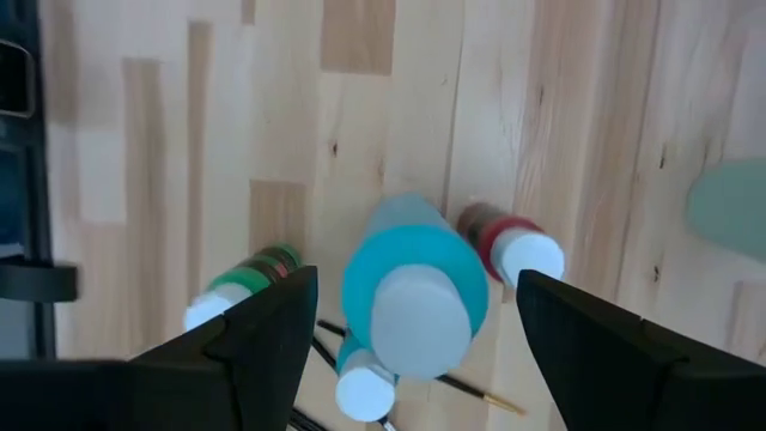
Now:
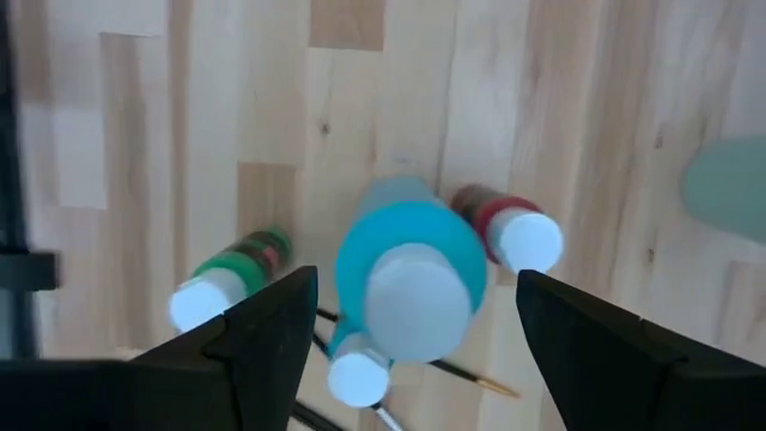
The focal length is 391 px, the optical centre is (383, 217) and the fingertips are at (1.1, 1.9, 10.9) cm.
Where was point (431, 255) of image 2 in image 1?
[434, 275]
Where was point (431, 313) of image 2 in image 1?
[433, 329]
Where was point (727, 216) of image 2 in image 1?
[730, 236]
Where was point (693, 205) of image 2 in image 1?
[698, 225]
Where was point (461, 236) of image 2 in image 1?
[464, 258]
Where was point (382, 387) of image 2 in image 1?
[388, 401]
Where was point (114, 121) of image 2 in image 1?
[134, 140]
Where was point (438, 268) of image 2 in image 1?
[441, 289]
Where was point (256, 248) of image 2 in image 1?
[268, 264]
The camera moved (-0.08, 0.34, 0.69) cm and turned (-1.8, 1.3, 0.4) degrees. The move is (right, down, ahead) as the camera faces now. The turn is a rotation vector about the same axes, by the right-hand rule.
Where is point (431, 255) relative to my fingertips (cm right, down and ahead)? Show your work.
Match in image 1: (434, 275)
Lens distortion: small
Without the rotation = (434, 275) rotated by (1.8, -1.3, -0.4) degrees = (425, 262)
Shift in y = 262 − 255 = 7 px, too small to triangulate
Estimated depth ≈ 10.4 cm
Right of the camera = (x − centre x) × depth ÷ focal length = (431 − 383) × 10.4 ÷ 391 = 1.3 cm
Down from the camera = (y − centre y) × depth ÷ focal length = (255 − 217) × 10.4 ÷ 391 = 1.0 cm
Offset = (right, down, depth) − fingertips = (1.3, 1.0, 10.4) − (1.1, 1.9, 10.9) = (0.2, -0.9, -0.5) cm
Between the fingers? yes
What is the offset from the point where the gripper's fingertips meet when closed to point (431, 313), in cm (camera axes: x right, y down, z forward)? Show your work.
Match in image 1: (433, 329)
Lens distortion: small
Without the rotation = (433, 329) rotated by (1.8, -1.3, -0.4) degrees = (424, 315)
Shift in x = 424 − 431 = -7 px, too small to triangulate
Estimated depth ≈ 9.9 cm
Right of the camera = (x − centre x) × depth ÷ focal length = (431 − 383) × 9.9 ÷ 391 = 1.2 cm
Down from the camera = (y − centre y) × depth ÷ focal length = (313 − 217) × 9.9 ÷ 391 = 2.4 cm
Offset = (right, down, depth) − fingertips = (1.2, 2.4, 9.9) − (1.1, 1.9, 10.9) = (0.1, 0.5, -1.0) cm
Between the fingers? yes
